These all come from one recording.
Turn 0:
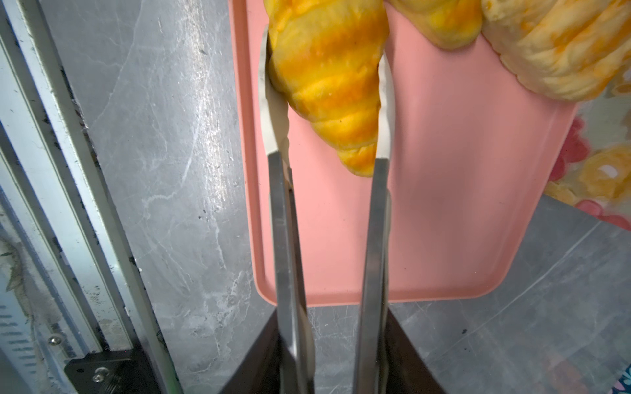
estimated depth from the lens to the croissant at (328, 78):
120 mm
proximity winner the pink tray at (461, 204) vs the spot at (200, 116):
The spot at (200, 116)
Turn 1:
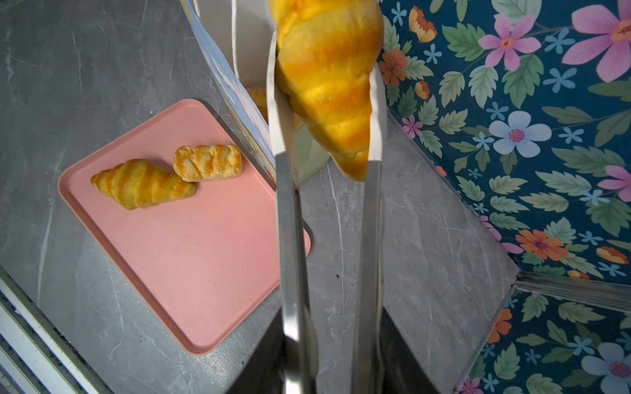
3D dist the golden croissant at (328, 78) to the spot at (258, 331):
434 mm
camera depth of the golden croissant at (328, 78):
120 mm
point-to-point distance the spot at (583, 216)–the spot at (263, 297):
595 mm
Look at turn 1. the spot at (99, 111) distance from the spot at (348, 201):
506 mm
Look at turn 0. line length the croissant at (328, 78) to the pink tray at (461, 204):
176 mm
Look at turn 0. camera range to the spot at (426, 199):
211 mm
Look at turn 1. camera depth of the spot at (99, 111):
413 mm
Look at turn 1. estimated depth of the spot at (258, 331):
404 mm
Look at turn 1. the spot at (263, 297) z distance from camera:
406 mm
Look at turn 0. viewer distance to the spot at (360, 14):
113 mm
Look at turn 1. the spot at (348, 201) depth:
490 mm
